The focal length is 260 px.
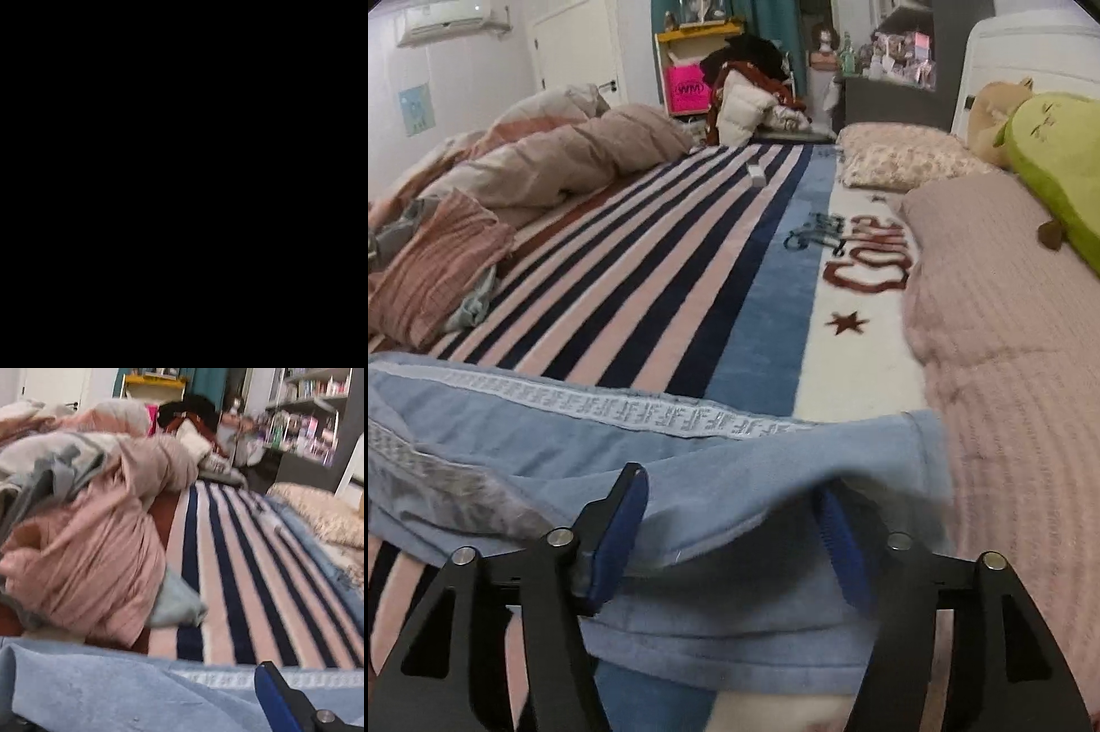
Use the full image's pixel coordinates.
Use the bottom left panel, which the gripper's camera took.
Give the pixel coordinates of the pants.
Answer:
(136, 725)

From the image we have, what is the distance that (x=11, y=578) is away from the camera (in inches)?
8.07

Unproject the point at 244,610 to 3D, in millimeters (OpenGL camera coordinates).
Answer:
(97, -91, -379)

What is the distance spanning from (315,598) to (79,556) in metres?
0.432

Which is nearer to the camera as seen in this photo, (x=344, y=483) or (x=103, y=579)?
(x=103, y=579)

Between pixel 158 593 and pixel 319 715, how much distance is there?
0.936ft

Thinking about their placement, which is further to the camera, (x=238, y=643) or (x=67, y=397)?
(x=67, y=397)

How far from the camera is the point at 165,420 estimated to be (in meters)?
1.924

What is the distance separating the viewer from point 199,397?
179.5 cm

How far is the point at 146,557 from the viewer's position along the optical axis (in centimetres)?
32.2

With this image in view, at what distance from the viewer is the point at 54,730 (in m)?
0.060

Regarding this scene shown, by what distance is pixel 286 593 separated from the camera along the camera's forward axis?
0.452 meters

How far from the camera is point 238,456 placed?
2.013m

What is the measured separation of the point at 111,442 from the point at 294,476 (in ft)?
3.720

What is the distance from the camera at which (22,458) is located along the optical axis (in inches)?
15.42

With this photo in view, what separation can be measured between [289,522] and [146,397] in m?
2.237

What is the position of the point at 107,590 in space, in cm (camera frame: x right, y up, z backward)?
(-7.8, -4.1, -25.7)

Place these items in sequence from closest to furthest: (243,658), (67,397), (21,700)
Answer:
1. (21,700)
2. (243,658)
3. (67,397)
